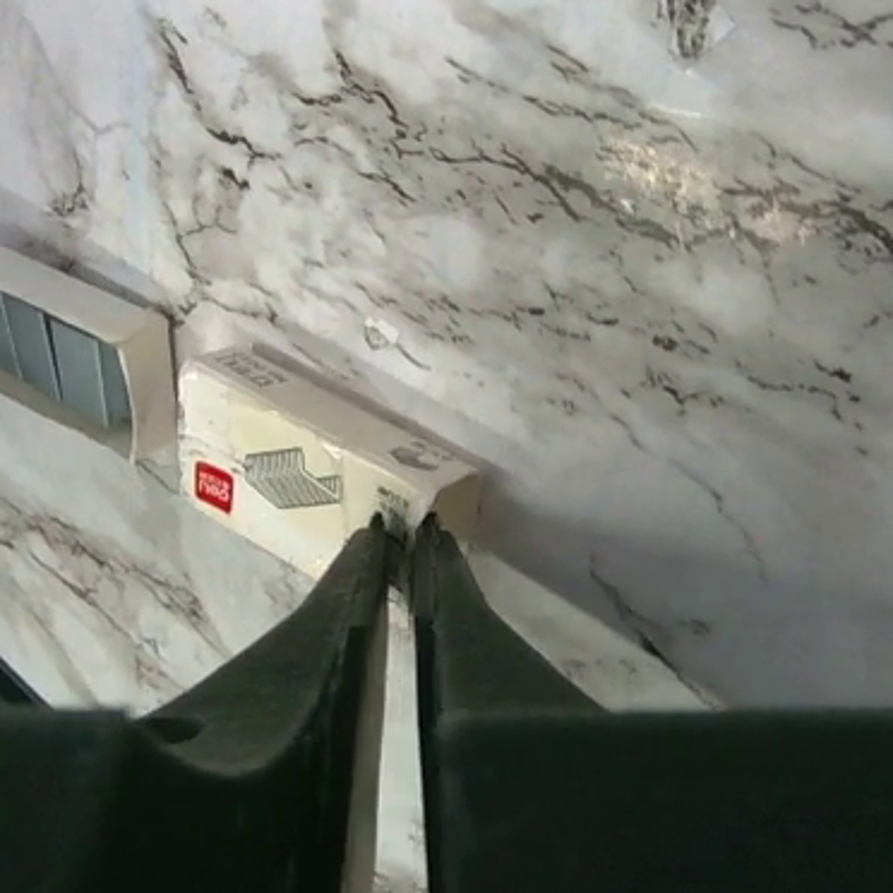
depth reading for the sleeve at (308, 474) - 15.4 centimeters
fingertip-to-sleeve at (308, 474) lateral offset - left by 1.6 centimeters
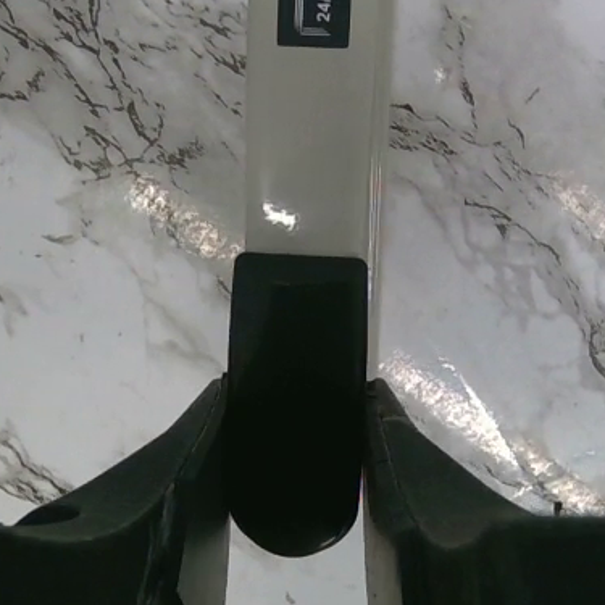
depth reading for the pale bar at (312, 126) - 11.8 centimeters
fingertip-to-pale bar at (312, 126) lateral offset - right by 0.3 centimeters
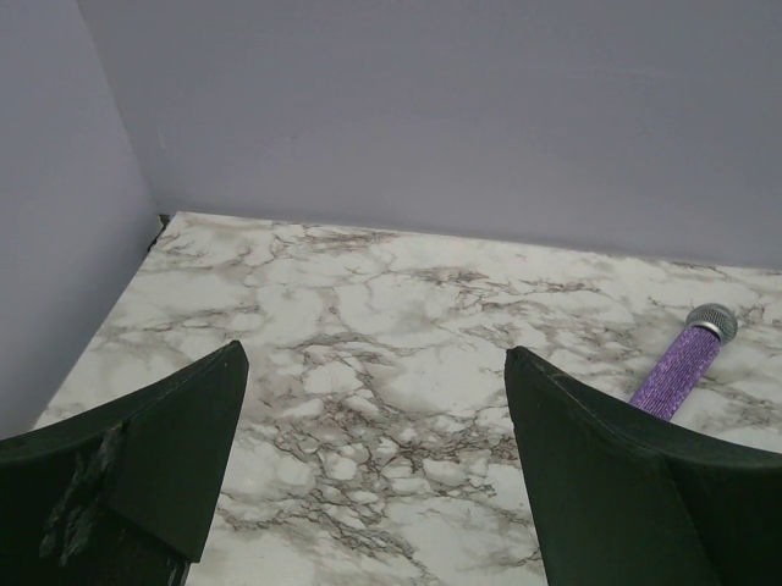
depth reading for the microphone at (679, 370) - 48.1 centimeters
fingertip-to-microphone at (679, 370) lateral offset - right by 29.6 centimeters
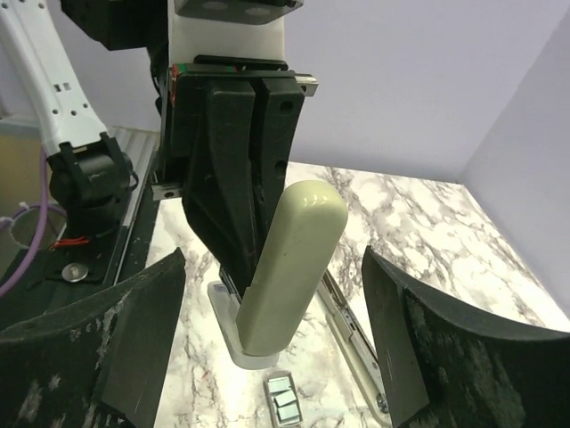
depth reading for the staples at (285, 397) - 38.8 centimeters
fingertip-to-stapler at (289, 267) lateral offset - right by 0.7 centimeters
